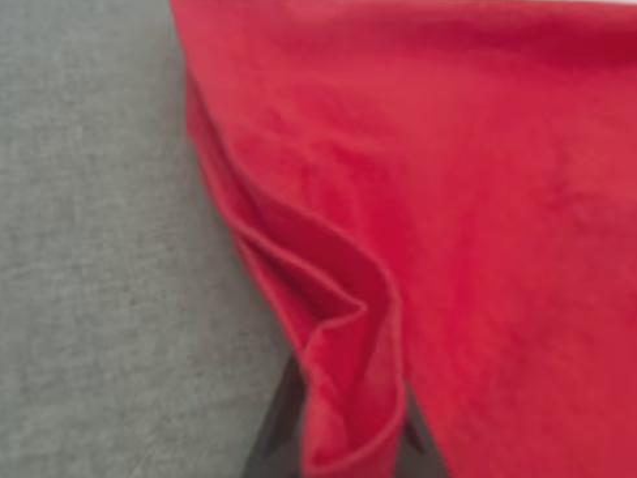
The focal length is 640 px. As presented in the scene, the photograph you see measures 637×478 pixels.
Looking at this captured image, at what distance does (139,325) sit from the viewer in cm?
11.4

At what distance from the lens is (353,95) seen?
0.151 meters

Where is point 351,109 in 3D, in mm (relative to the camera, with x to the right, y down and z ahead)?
(8, -29, 147)

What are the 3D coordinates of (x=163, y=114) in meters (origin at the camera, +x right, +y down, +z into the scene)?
(-0.037, -0.030, 0.158)

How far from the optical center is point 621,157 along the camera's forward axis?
143mm

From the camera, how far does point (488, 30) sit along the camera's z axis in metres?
0.170

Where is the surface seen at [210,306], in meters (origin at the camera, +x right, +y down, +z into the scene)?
(-0.020, 0.012, 0.118)

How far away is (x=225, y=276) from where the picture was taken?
0.123m

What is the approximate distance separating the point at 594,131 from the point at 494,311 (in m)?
0.066

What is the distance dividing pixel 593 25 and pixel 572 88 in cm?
2.1

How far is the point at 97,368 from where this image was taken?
0.107 m

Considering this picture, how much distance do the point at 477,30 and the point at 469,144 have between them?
43 millimetres

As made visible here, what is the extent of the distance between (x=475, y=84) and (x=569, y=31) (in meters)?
0.034

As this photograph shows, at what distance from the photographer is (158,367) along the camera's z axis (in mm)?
108

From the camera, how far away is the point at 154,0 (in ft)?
0.658

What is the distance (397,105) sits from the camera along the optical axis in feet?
0.492
